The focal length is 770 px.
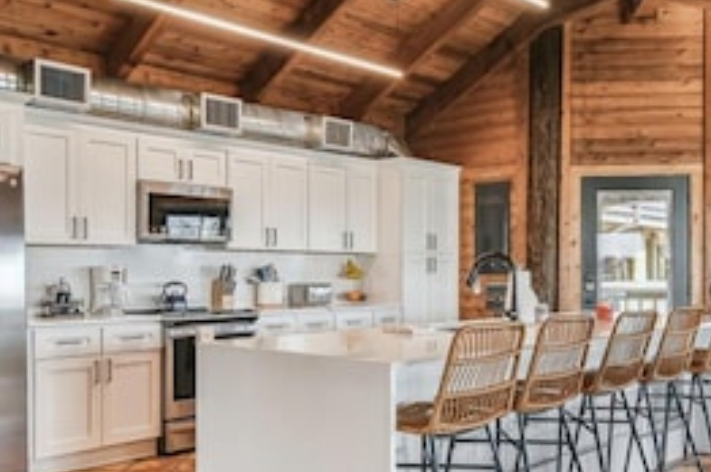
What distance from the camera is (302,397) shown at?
285 centimetres

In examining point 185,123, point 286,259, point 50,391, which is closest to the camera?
point 50,391

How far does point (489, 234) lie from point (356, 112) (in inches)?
73.8

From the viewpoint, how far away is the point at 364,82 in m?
7.88

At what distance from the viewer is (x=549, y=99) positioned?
761cm

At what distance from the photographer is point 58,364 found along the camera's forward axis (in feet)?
15.5

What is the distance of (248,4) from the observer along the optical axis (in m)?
6.42

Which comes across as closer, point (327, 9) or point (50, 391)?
point (50, 391)

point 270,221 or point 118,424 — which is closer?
point 118,424

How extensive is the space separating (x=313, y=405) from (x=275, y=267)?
14.2 feet

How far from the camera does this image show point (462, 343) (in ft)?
8.46

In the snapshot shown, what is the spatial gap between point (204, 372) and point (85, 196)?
2.55 metres

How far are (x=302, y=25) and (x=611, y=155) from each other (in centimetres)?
315

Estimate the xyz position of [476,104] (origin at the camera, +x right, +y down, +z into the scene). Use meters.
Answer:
(1.28, -1.38, 8.26)

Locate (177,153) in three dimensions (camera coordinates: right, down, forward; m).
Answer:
(-1.36, -0.63, 5.93)

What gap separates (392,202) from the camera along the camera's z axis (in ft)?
24.9

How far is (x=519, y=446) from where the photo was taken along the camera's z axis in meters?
3.21

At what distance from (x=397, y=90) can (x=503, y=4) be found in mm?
1430

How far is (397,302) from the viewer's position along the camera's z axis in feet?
24.5

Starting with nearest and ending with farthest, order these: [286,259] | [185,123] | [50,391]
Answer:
[50,391] → [185,123] → [286,259]

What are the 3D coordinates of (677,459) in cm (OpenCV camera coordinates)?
(207, 144, 496)

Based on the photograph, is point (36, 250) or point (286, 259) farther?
point (286, 259)

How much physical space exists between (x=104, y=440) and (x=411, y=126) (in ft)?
16.7
